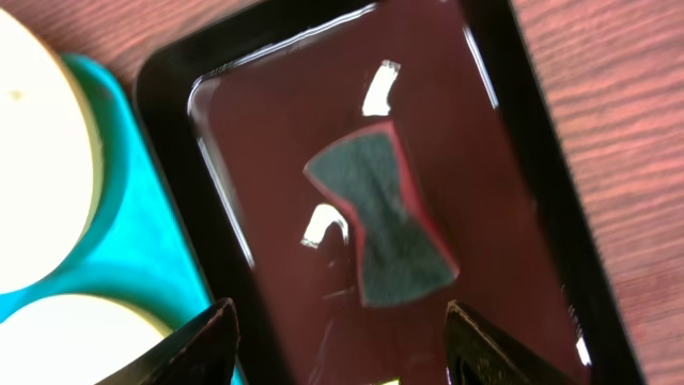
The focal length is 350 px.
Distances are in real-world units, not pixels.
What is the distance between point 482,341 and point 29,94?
0.913ft

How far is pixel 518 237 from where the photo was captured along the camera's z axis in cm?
19.3

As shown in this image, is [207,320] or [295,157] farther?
[295,157]

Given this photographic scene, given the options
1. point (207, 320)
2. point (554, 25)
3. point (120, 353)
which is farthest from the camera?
point (120, 353)

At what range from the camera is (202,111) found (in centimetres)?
21.4

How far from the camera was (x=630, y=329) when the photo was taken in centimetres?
19.0

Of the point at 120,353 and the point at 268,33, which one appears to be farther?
the point at 120,353

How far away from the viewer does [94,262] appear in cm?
23.6

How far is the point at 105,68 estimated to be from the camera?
0.734 feet

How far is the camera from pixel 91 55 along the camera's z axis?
22.4cm

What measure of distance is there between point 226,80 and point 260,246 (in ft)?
0.339

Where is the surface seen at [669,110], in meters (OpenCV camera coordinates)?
(0.171, -0.042, 0.178)

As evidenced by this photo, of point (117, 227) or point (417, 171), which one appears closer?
point (417, 171)

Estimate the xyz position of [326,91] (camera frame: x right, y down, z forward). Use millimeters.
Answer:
(-7, -58, 201)

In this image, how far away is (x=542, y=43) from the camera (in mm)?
185

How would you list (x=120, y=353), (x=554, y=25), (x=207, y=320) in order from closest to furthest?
(x=207, y=320) → (x=554, y=25) → (x=120, y=353)

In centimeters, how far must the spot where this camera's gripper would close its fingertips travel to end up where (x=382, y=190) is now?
11.3

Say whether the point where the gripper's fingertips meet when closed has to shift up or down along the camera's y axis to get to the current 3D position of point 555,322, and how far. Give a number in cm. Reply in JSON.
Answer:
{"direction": "down", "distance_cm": 4.0}

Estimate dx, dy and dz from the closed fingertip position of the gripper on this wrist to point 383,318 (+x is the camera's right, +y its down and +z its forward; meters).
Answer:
(0.027, 0.042, 0.114)

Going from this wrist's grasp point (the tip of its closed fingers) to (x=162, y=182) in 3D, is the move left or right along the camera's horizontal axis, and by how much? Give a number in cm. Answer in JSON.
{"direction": "left", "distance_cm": 9.0}

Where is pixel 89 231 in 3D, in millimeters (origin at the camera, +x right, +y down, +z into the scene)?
(-170, 28, 235)

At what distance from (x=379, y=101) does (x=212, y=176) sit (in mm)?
112

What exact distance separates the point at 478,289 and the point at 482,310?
0.013 metres

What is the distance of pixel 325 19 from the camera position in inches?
7.72

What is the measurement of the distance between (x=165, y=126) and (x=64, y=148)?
84 mm

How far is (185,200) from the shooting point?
18.6 centimetres

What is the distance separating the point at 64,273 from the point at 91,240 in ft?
0.109
